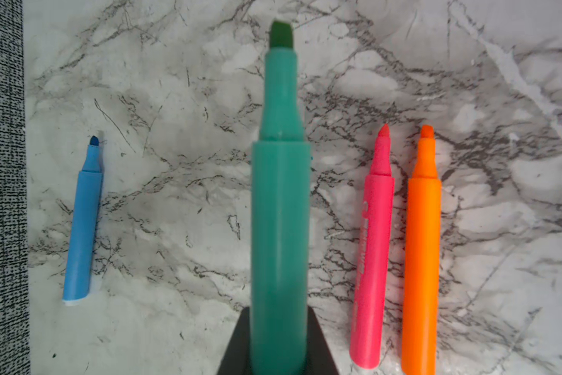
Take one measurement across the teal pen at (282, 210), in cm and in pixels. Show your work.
Physical span ≈ 1.5 cm
Edge pixels: (251, 209), (308, 211)
Span in pixels = √((308 - 251)² + (211 - 209)²) = 57 px
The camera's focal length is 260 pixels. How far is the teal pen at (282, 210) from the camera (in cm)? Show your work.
Depth = focal length · physical span / span in pixels = 260 · 1.5 / 57 = 6.8 cm
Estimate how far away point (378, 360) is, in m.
0.137
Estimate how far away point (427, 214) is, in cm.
12.9
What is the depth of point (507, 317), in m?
0.129
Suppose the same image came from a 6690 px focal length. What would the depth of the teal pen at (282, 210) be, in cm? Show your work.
Depth = focal length · physical span / span in pixels = 6690 · 1.5 / 57 = 176.1 cm
